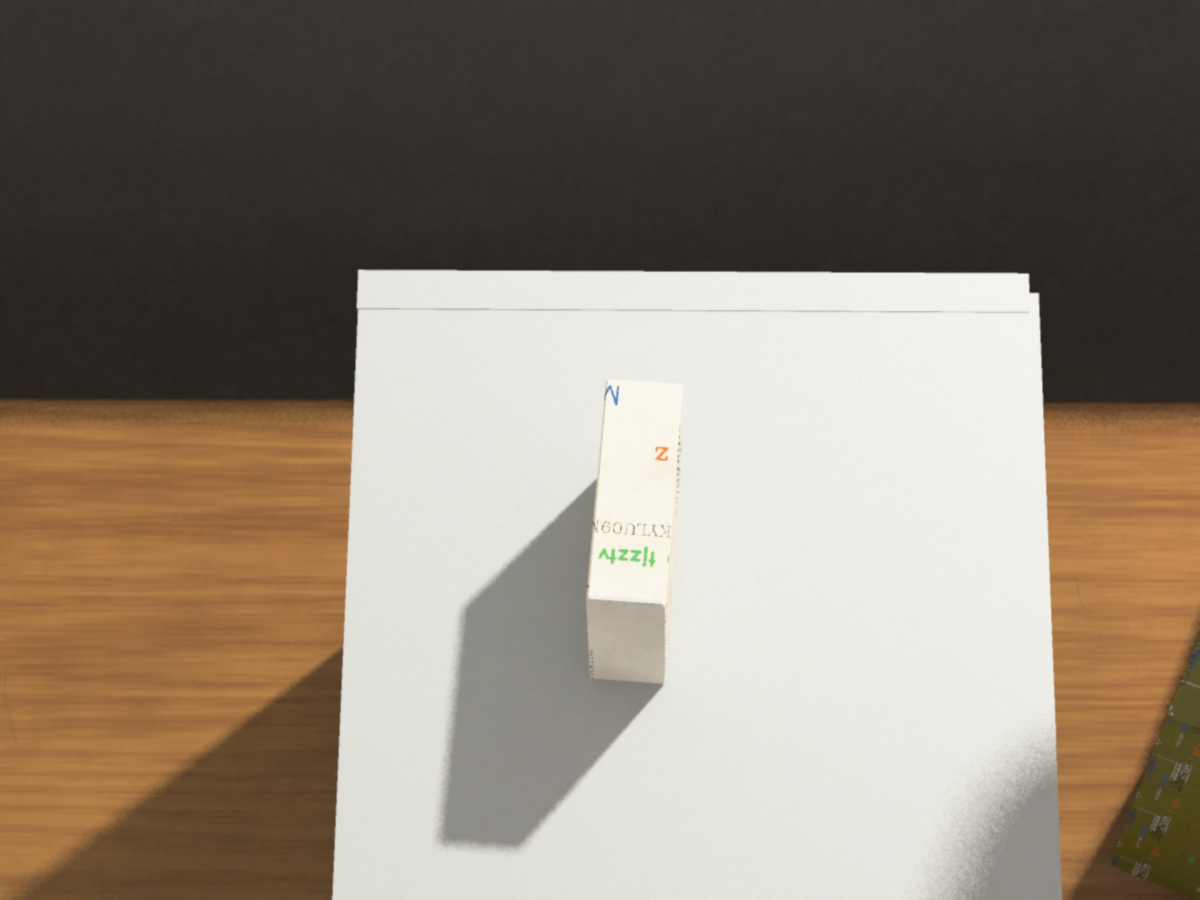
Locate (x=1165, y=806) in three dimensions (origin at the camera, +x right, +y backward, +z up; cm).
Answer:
(23.7, -153.4, -14.9)

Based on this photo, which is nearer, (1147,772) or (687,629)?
(687,629)

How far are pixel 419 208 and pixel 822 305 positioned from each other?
1.539 feet

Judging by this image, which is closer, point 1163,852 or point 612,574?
point 612,574

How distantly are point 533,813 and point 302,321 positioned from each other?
0.671 metres

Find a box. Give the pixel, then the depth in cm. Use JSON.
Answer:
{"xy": [634, 531], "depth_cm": 125.1}

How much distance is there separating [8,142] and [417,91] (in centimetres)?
20.4

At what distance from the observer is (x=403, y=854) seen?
4.220 feet

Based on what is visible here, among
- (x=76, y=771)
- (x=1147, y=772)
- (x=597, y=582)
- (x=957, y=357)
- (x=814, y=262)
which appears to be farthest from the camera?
(x=814, y=262)

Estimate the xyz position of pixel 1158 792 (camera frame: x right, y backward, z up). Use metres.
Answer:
(0.233, -1.523, -0.143)

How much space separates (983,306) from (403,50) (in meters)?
0.394

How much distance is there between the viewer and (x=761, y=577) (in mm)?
1327

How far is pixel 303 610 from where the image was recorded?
5.517 ft

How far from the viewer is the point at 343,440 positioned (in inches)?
67.54

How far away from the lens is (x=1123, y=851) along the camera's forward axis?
160.4 cm

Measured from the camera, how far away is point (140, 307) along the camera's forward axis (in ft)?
6.255

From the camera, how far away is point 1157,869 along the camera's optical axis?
5.266ft

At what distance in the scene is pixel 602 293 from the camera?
1.373m
